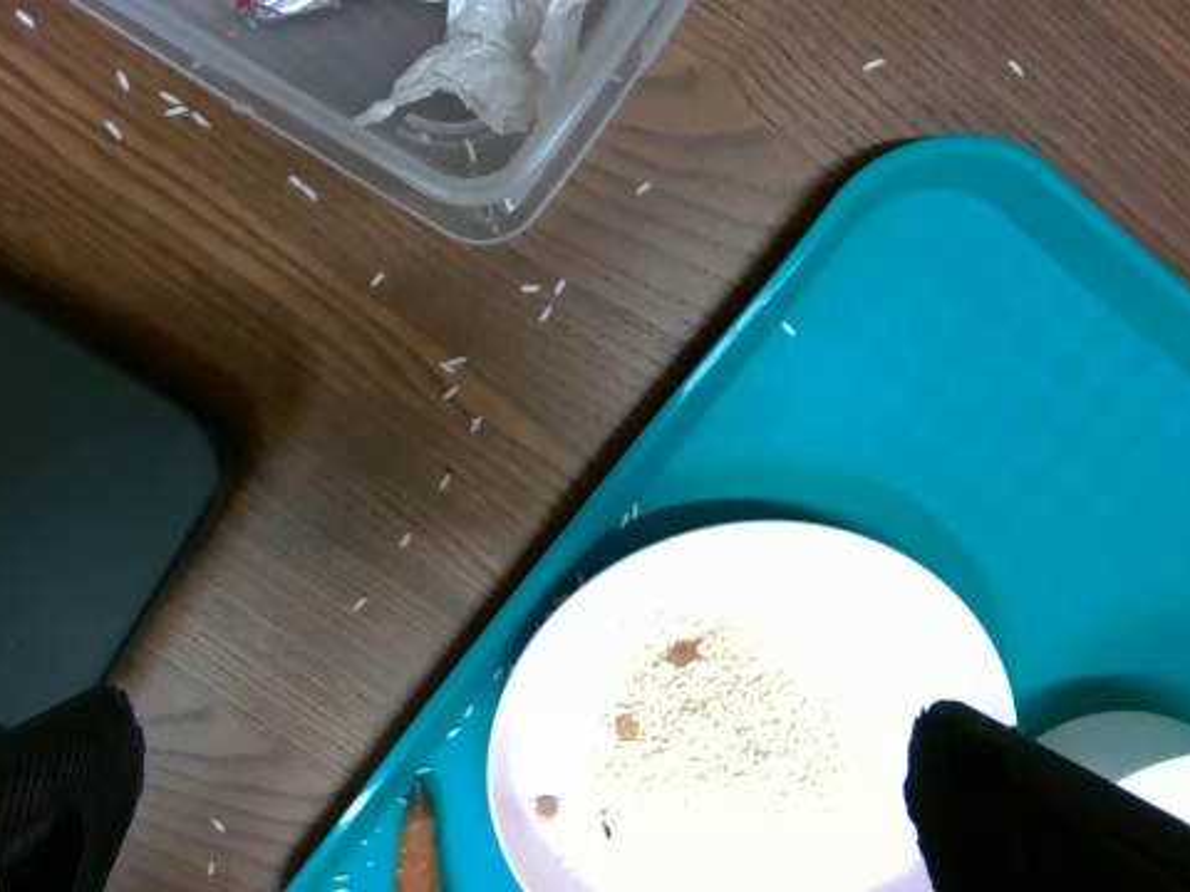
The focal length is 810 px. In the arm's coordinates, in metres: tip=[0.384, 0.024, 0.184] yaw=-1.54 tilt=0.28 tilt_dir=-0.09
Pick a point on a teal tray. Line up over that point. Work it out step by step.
Teal tray: pixel (975, 395)
Where the gripper would land: (506, 446)
Gap right in the image ~ 0.163 m
Gap up in the image ~ 0.020 m
Image right, in the arm's axes = (cos(yaw), sin(yaw)) = (cos(-1.54), sin(-1.54)) = (0.031, -1.000)
Image up, in the arm's axes = (-sin(yaw), cos(yaw)) = (1.000, 0.031)
Move = gap right * image right + gap up * image up = 0.163 * (0.031, -1.000) + 0.020 * (1.000, 0.031) = (0.025, -0.162) m
New position = tip + move = (0.384, 0.024) + (0.025, -0.162) = (0.409, -0.138) m
Length of the move = sqrt(0.025**2 + (-0.162)**2) = 0.164 m
Lined up to begin with (within 0.02 m)? 0.164 >= 0.02, so no
